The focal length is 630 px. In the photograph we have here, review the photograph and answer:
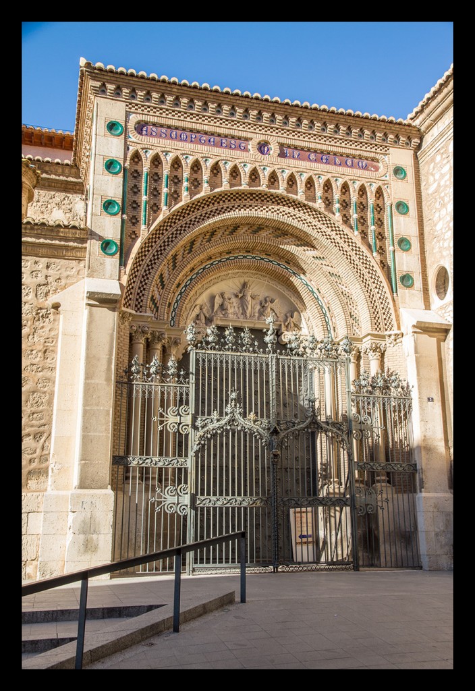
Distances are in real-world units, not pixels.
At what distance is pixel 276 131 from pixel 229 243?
2386 millimetres

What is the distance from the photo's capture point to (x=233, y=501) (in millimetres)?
9633

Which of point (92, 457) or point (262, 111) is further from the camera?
point (262, 111)

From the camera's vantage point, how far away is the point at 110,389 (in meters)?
9.73

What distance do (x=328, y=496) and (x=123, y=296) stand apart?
4708mm

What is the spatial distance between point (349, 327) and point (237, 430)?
3608 mm

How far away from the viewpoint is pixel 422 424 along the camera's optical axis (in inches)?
433

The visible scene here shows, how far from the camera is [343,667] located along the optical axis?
14.2 ft

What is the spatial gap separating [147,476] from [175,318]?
296 centimetres

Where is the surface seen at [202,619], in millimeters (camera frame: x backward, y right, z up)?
(-5855, -323, -2551)

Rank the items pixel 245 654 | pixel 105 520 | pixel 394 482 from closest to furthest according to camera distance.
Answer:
pixel 245 654
pixel 105 520
pixel 394 482

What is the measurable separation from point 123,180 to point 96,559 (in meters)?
6.33

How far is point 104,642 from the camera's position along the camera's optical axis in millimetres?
4645

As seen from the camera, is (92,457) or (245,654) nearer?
(245,654)

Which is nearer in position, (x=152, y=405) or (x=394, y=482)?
(x=152, y=405)

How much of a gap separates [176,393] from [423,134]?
291 inches

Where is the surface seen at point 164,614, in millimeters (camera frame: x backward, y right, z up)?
(-5500, -640, -2349)

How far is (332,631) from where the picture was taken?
5348mm

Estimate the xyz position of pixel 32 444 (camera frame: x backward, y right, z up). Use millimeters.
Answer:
(-9695, -3164, -1522)

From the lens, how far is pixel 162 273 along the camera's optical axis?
11406mm

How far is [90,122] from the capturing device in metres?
11.6

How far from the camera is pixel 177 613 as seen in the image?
17.5 ft

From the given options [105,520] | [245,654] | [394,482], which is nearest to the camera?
[245,654]
